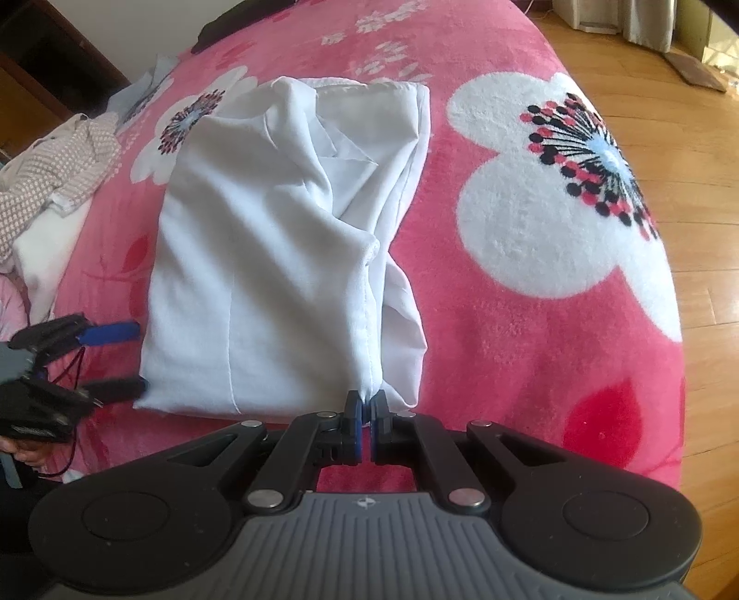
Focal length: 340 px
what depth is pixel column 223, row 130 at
Roughly 0.205 m from the viewpoint.
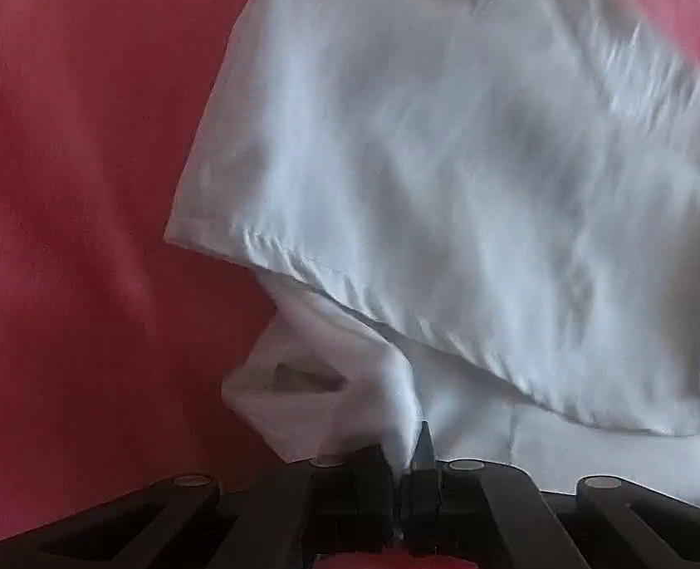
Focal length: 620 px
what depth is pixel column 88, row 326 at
Roughly 0.127 m from the viewpoint.
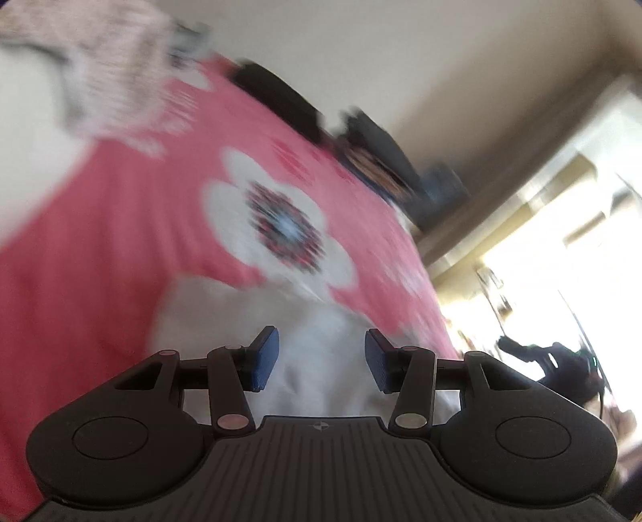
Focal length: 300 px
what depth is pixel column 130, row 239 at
Roughly 0.190 m from the viewpoint.
